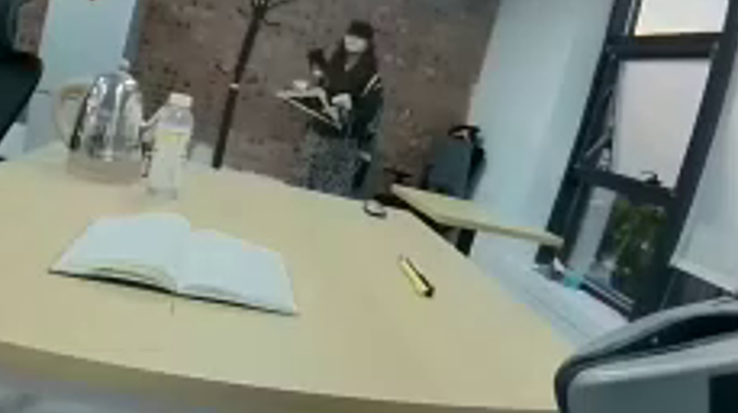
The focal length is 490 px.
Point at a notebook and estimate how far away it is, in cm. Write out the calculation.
Pixel: (156, 253)
Edges: (78, 237), (287, 275)
Size in the image = √((287 - 78)² + (275 - 237)²) = 212 px
True size ≈ 27.4 cm
Depth = focal length × true size / size in the image = 490 × 27.4 / 212 = 63.3 cm
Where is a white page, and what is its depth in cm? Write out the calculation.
Pixel: (220, 269)
Edges: (185, 261), (290, 280)
Size in the image = √((290 - 185)² + (280 - 261)²) = 107 px
True size ≈ 13.4 cm
Depth = focal length × true size / size in the image = 490 × 13.4 / 107 = 61.4 cm
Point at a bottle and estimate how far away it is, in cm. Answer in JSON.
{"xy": [175, 120], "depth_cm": 85.5}
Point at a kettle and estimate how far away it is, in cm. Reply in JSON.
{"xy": [104, 150], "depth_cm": 88.4}
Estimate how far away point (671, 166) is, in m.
2.424
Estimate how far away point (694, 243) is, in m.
2.129
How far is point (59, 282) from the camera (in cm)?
46.0
